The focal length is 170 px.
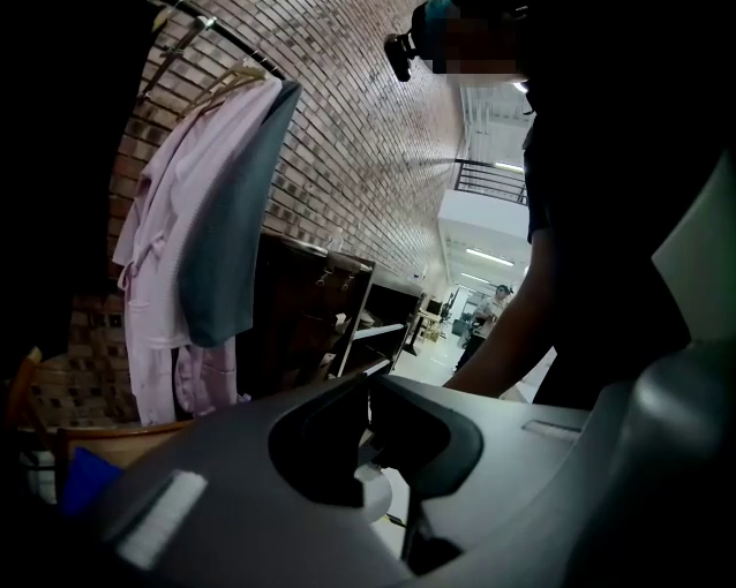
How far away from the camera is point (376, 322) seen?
96.5 centimetres

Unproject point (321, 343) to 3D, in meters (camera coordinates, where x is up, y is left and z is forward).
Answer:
(-0.154, 0.146, 0.525)

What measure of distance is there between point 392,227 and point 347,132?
975 mm

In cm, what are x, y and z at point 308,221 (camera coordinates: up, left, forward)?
(37.5, 30.9, 84.0)

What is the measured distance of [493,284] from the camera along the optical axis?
4.761m

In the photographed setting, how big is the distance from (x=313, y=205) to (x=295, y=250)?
558 mm

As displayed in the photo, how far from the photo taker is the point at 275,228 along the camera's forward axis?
27.68 inches

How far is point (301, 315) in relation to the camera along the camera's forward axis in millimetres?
435

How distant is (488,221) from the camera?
2.488 m

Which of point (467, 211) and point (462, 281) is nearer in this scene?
point (467, 211)

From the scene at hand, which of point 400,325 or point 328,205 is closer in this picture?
point 328,205

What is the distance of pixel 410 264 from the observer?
8.122 ft

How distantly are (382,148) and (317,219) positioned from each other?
31.52 inches

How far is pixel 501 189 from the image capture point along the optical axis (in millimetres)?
2554

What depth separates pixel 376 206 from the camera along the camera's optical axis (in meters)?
1.288

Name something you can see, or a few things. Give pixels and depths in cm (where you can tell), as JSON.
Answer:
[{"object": "grey garment", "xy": [230, 218], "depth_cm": 20.5}, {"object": "brick wall", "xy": [355, 138], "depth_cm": 84.8}, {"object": "pink robe", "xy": [162, 253]}]

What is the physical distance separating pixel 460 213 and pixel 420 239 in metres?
1.071

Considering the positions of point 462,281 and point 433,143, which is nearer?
point 433,143
